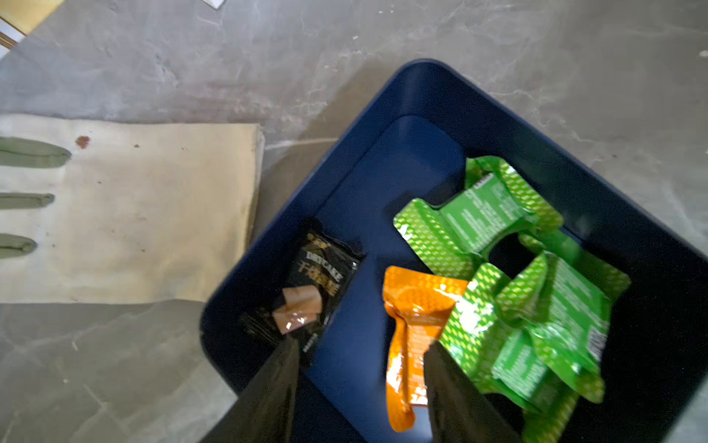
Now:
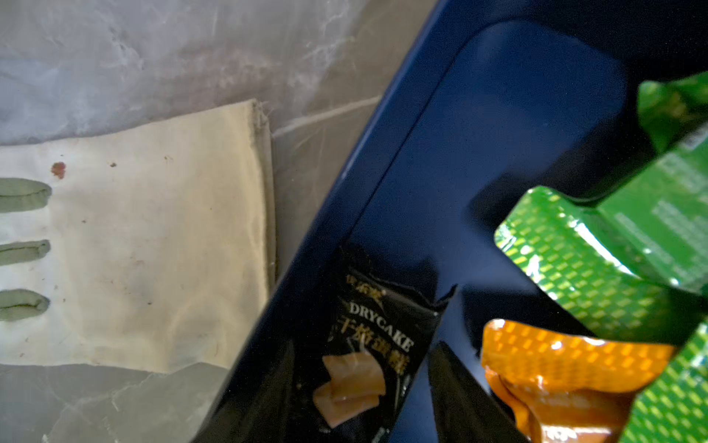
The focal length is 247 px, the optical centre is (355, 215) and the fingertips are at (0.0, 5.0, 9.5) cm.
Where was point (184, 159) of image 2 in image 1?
[197, 152]
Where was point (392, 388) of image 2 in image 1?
[325, 307]
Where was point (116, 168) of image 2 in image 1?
[138, 148]
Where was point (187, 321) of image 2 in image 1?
[175, 264]
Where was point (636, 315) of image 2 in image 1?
[457, 270]
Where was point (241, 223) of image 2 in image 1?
[233, 200]
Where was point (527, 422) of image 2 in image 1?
[403, 328]
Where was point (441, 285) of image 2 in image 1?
[364, 252]
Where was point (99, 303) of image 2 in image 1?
[95, 247]
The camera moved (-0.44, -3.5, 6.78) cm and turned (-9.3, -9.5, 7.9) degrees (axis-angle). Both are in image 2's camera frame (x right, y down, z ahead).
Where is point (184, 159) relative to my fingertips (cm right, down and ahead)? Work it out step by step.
In image 1: (197, 152)
Lens distortion: small
With the camera's turn undone = (197, 152) rotated by (9.3, 9.5, -7.9) degrees = (235, 134)
Parallax in x = 235 - 184 = 51 px
Pixels from centre = 235 - 355 = -120 px
Depth = (focal length · move right - pixels from centre · move ahead) / parallax = (247 · (-0.44) - (-120) · 6.78) / 51 = (-108.68 - (-813.6)) / 51 = 704.92 / 51 = 13.8 cm
Right of the camera ≈ -9.6 cm
Down from the camera ≈ -2.9 cm
Offset = (right, down, depth) - fingertips = (-9.6, -2.9, 13.8) - (0.0, 5.0, 9.5) = (-9.6, -7.9, 4.3) cm
Between the fingers? no
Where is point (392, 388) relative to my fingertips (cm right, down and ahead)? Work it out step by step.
In image 1: (325, 307)
Lens distortion: small
With the camera's turn undone = (325, 307) rotated by (9.3, 9.5, -7.9) degrees = (376, 264)
Parallax in y = 264 - 388 = -124 px
Pixels from centre = 264 - 215 = 49 px
Depth = (focal length · move down - pixels from centre · move ahead) / parallax = (247 · (-3.5) - 49 · 6.78) / (-124) = (-864.5 - 332.22) / (-124) = -1196.72 / (-124) = 9.7 cm
Right of the camera ≈ 1.4 cm
Down from the camera ≈ 6.3 cm
Offset = (right, down, depth) - fingertips = (1.4, 6.3, 9.7) - (0.0, 5.0, 9.5) = (1.4, 1.3, 0.2) cm
Between the fingers? maybe
